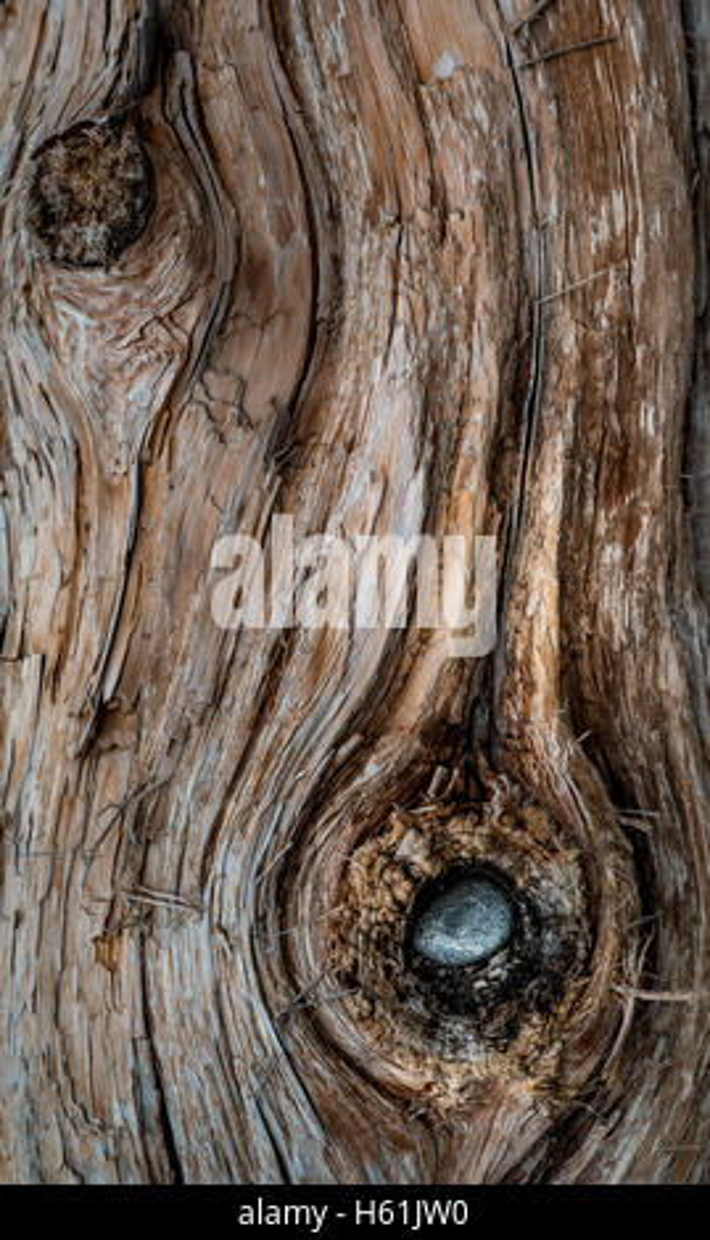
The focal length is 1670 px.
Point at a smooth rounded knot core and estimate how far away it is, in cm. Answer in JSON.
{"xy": [465, 922], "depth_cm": 43.3}
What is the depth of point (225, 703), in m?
0.45
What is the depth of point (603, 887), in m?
0.45
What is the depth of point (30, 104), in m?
0.44
